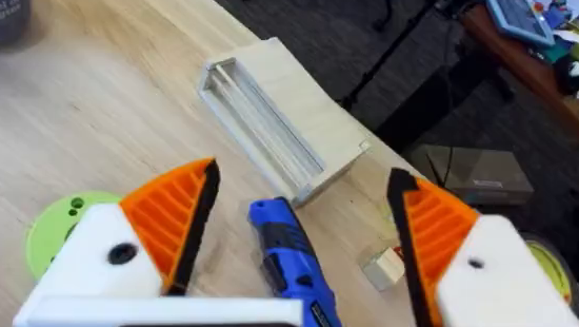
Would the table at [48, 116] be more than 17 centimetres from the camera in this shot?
Yes
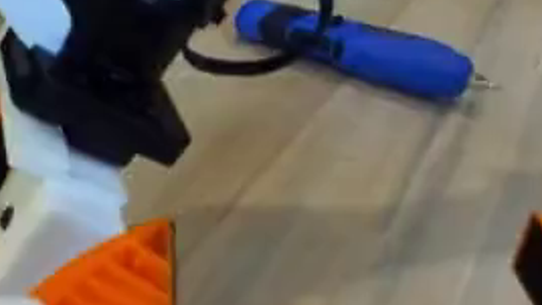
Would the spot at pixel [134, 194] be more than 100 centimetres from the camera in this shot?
No
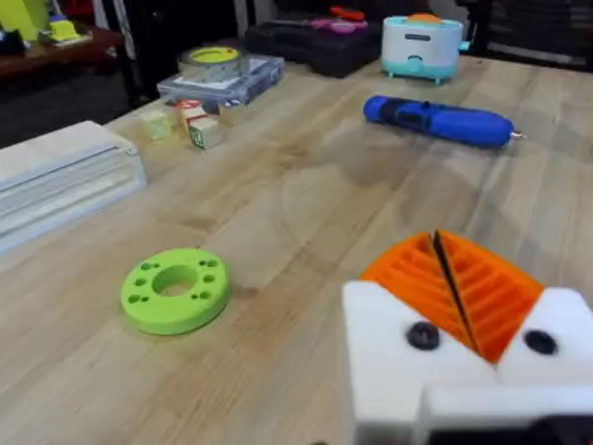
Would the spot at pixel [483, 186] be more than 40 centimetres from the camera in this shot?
Yes
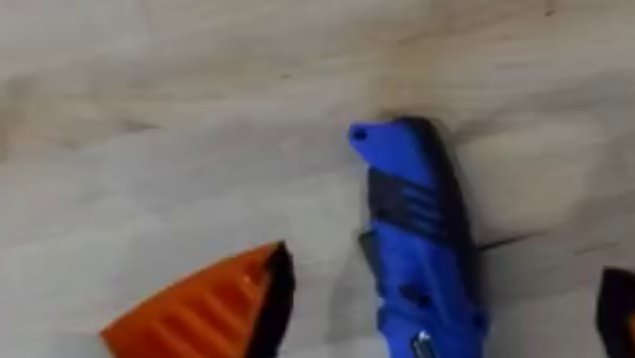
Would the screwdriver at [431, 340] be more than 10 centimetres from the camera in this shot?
Yes
